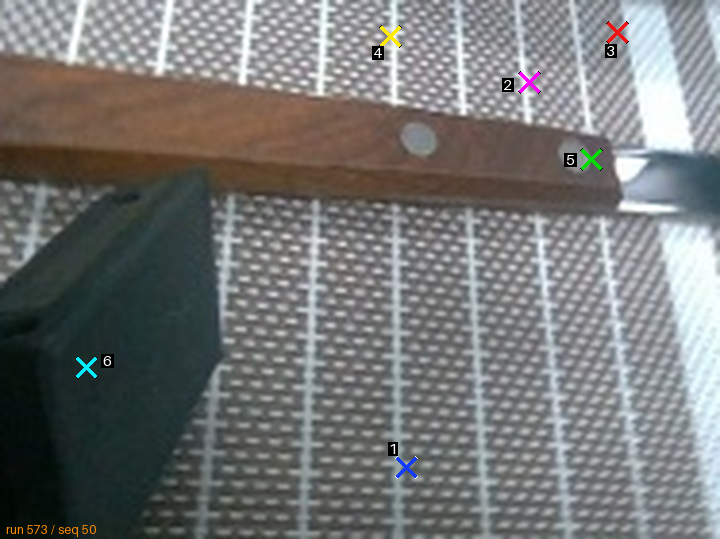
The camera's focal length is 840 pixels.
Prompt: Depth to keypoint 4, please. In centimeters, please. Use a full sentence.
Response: The estimated depth of keypoint 4 from the camera is 14.9 cm.

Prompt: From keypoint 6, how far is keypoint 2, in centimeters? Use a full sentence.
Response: distance from keypoint 6 to keypoint 2 is roughly 10.8 cm

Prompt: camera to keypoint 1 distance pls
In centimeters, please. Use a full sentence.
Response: The range from the camera to keypoint 1 is 11.9 cm.

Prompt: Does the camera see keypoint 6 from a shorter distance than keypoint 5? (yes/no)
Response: Yes.

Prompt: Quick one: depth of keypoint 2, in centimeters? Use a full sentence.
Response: In this image, the depth of keypoint 2 is roughly 15.3 cm.

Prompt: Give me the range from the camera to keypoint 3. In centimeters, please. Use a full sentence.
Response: Looking through the camera, keypoint 3 is about 16.5 cm away.

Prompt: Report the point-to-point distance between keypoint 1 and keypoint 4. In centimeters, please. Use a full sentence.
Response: The real-world distance between keypoint 1 and keypoint 4 is approximately 7.5 cm.

